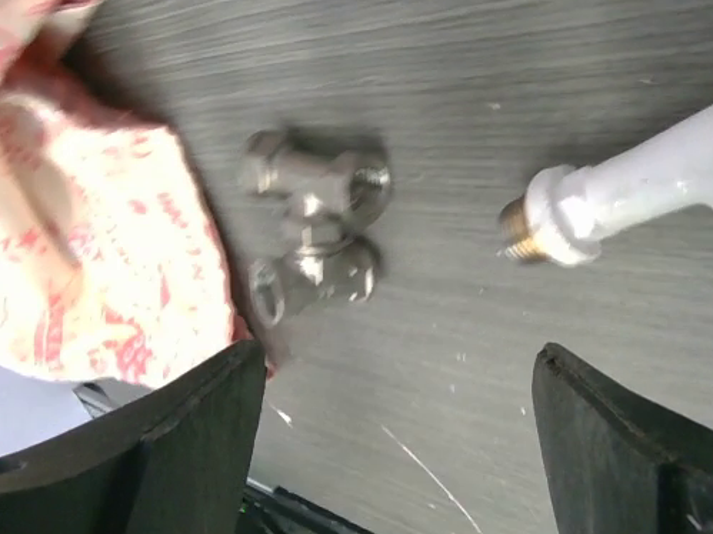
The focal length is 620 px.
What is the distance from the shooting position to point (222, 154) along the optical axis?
0.285m

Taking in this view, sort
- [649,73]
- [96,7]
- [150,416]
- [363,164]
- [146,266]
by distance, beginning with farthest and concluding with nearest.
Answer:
[146,266]
[96,7]
[363,164]
[649,73]
[150,416]

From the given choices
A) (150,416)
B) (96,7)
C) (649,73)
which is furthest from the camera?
(96,7)

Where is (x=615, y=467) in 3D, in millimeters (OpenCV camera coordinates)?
(39, 30, 88)

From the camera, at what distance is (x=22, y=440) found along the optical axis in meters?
0.697

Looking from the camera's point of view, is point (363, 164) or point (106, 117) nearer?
point (363, 164)

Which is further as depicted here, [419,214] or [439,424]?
[439,424]

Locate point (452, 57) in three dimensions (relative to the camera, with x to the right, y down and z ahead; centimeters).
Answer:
(2.9, -6.2, 18.2)

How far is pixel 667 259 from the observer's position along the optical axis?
17.3cm

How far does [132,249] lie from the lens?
39.2 cm

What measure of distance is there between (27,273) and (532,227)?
34.0cm

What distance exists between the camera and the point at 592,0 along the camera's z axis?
0.148 metres

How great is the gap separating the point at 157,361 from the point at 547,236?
294mm

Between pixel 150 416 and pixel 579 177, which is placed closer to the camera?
pixel 150 416

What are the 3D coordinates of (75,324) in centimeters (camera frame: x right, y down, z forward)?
(-19.4, 4.1, 44.4)

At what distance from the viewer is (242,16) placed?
0.228m

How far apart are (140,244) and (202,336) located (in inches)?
2.74

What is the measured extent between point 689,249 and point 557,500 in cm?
8.7

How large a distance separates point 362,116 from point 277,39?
1.62 inches

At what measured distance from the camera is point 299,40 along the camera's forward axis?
0.217 meters

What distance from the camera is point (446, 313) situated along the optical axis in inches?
9.79

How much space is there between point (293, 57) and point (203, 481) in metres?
0.160

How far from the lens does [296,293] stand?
0.759 feet
